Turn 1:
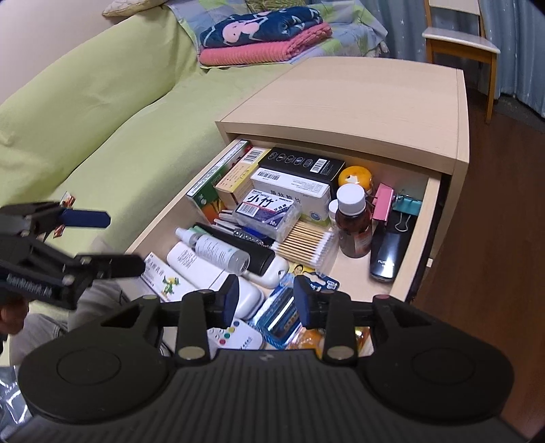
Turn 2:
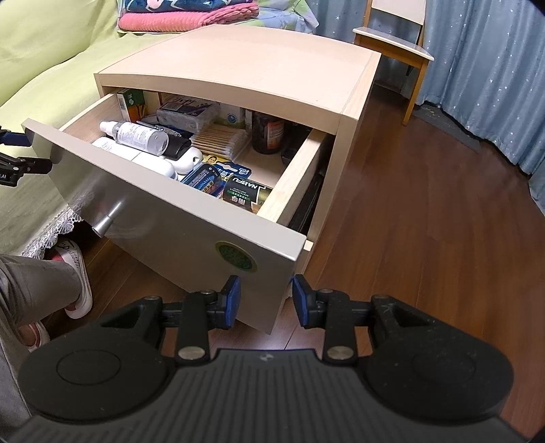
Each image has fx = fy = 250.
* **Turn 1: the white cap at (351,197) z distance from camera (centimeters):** 24.7
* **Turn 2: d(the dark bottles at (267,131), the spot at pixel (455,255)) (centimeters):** 75.1
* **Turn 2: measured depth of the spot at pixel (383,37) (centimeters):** 86.6
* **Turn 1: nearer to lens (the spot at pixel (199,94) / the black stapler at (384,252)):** black stapler at (384,252)
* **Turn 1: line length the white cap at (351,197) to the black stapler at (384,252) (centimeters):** 8.3
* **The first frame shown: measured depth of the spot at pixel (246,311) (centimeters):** 27.2
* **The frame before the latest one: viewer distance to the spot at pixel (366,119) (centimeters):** 29.7
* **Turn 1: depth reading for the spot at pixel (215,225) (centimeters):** 39.7
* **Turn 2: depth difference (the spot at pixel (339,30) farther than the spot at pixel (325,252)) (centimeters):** 54.1
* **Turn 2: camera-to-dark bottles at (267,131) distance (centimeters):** 30.2
